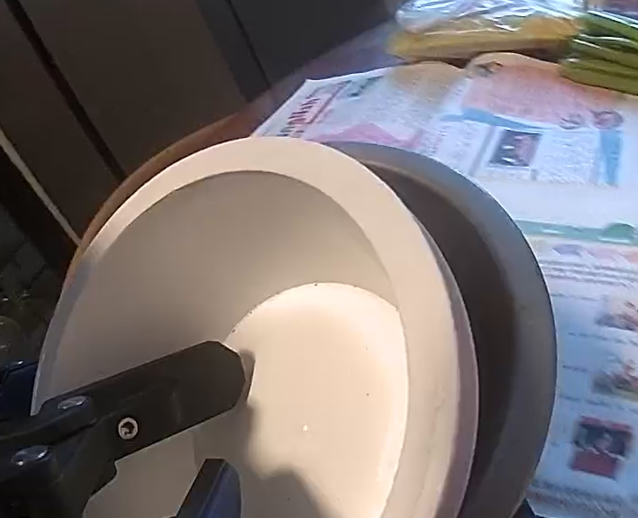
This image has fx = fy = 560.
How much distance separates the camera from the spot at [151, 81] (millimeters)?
About 1025 mm.
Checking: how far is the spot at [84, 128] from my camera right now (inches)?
Somewhere near 48.4 in.
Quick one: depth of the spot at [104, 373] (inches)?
5.4 in, roughly.
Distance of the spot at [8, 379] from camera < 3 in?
No.
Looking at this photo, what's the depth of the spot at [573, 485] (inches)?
It's about 7.5 in away.
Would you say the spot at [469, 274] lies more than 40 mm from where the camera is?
Yes.
